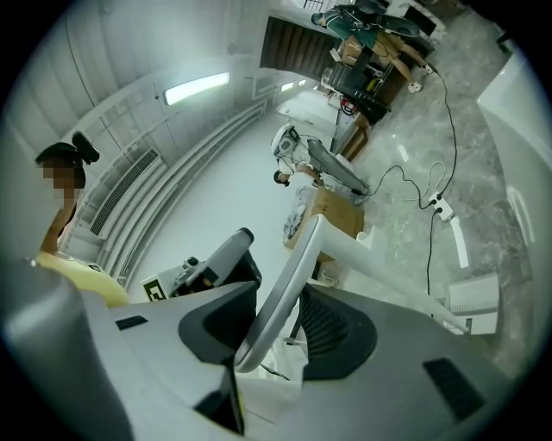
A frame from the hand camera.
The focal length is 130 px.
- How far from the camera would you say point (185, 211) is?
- Roughly 1.82 meters from the viewpoint.
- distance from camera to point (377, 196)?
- About 1.25 meters from the camera.
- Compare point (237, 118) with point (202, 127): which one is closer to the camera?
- Point (202, 127) is nearer the lens.
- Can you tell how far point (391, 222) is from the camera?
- The camera is 0.94 meters from point (391, 222).
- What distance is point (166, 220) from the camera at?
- About 1.70 meters from the camera.
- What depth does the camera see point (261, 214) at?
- The camera is 2.03 meters from point (261, 214).
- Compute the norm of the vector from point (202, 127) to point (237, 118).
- Close to 0.75 meters.
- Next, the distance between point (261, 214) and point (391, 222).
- Straight line: 1.66 meters.
